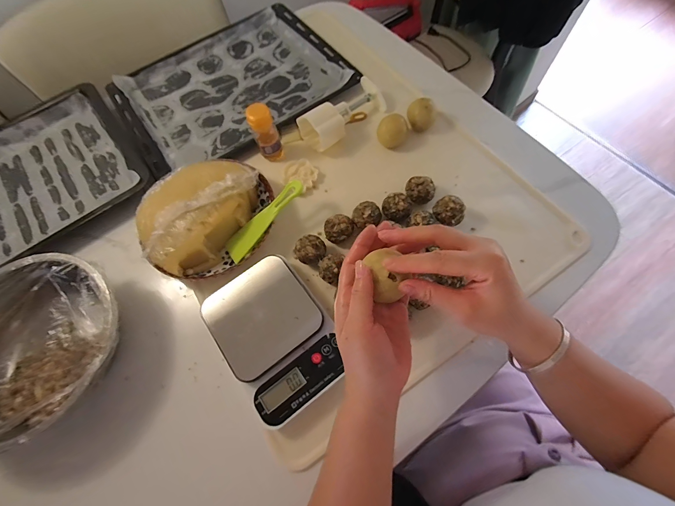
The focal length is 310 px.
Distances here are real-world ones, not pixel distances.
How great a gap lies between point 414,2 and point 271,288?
1080mm

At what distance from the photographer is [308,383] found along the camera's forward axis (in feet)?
1.165

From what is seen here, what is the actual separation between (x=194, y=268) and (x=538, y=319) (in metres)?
0.394

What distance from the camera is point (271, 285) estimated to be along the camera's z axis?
1.272 ft

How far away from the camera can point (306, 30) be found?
1.994 ft

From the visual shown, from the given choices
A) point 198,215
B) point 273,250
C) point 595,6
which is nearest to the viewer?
point 198,215

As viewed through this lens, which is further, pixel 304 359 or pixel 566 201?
pixel 566 201

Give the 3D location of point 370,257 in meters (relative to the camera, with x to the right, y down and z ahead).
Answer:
(0.031, 0.004, 0.284)

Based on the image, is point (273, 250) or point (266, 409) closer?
point (266, 409)

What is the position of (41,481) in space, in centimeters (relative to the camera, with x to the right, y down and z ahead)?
(-31.9, 24.6, 33.2)

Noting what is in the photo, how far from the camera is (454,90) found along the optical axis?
532mm

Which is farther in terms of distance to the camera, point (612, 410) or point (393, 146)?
point (393, 146)

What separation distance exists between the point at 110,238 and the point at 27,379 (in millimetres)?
198

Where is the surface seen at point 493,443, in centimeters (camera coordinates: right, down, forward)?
(20.2, 24.7, 40.1)

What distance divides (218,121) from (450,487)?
65.2 cm

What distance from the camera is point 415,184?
0.432m

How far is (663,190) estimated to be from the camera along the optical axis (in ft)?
3.657

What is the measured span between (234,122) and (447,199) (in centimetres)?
38.7

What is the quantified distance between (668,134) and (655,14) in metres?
0.688

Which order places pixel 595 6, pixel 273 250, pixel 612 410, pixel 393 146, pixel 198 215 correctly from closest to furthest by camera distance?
pixel 612 410 → pixel 198 215 → pixel 273 250 → pixel 393 146 → pixel 595 6

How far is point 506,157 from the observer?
0.471m

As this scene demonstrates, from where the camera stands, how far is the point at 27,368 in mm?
369

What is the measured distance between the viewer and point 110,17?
2.055ft
